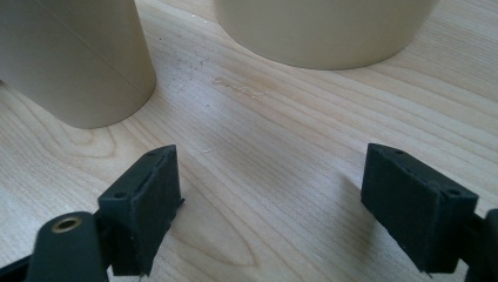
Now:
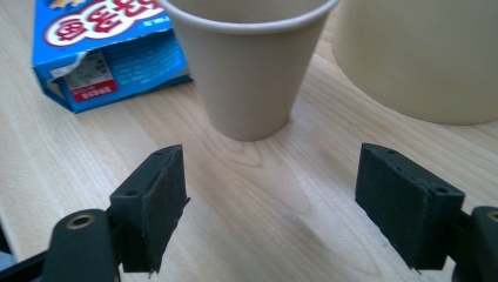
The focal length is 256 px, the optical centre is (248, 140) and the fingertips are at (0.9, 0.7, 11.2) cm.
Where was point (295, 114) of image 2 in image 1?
[162, 85]
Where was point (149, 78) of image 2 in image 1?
out of view
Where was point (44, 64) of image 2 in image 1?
out of view
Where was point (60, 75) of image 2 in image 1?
out of view
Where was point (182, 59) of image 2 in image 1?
out of view
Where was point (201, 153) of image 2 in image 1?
[35, 152]
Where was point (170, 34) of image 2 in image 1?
out of view
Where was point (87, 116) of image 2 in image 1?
out of view
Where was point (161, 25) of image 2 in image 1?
out of view
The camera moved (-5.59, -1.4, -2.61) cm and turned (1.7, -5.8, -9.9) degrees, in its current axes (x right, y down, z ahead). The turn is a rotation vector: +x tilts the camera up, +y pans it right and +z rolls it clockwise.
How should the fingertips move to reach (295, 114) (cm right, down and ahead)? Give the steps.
Match in image 1: (162, 85)
Lens distortion: small
Without the rotation = (162, 85) rotated by (-1.7, 5.8, 9.9) degrees = (200, 83)
Parallax in x = 200 - 295 = -95 px
Pixels from centre = 200 - 248 = -48 px
Depth = (focal length × move right - pixels from centre × move ahead) / parallax = (256 × (-5.59) - (-48) × (-2.61)) / (-95) = (-1431.04 - 125.28) / (-95) = -1556.32 / (-95) = 16.4 cm
Right of the camera = (x - centre x) × depth / focal length = (295 - 248) × 16.4 / 256 = 3.0 cm
Down from the camera = (y - centre y) × depth / focal length = (114 - 140) × 16.4 / 256 = -1.7 cm
Offset = (right, down, depth) - fingertips = (3.0, -1.7, 16.4) - (0.9, 0.7, 11.2) = (2.1, -2.4, 5.2) cm
Between the fingers? no
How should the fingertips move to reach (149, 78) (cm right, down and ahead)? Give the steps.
Match in image 1: out of view, so can't triangulate
Depth by eye ≈ 16.1 cm
Right of the camera = (x - centre x) × depth / focal length = (149 - 248) × 16.1 / 256 = -6.2 cm
Down from the camera = (y - centre y) × depth / focal length = (78 - 140) × 16.1 / 256 = -3.9 cm
Offset = (right, down, depth) - fingertips = (-6.2, -3.9, 16.1) - (0.9, 0.7, 11.2) = (-7.1, -4.6, 4.9) cm
Between the fingers? no
